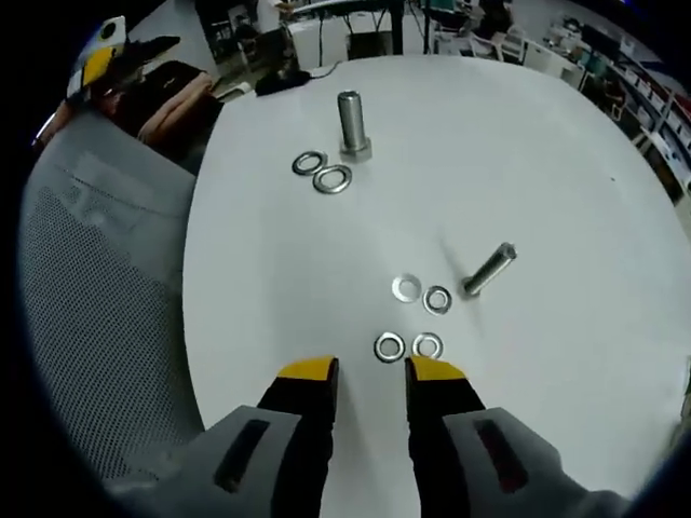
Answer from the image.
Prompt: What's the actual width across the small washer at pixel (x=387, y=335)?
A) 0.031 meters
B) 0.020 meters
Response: B

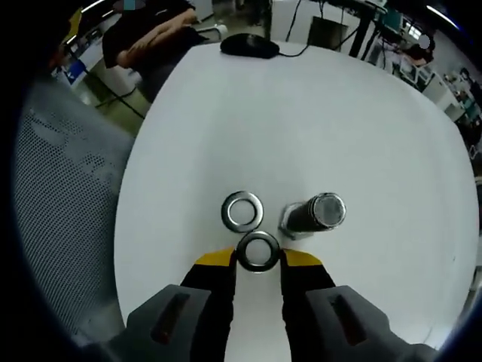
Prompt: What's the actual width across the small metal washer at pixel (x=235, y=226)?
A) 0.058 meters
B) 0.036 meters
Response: B

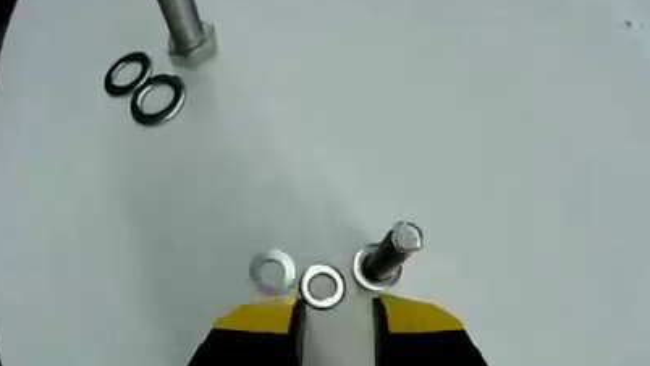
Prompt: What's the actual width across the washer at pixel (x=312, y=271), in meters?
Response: 0.019 meters

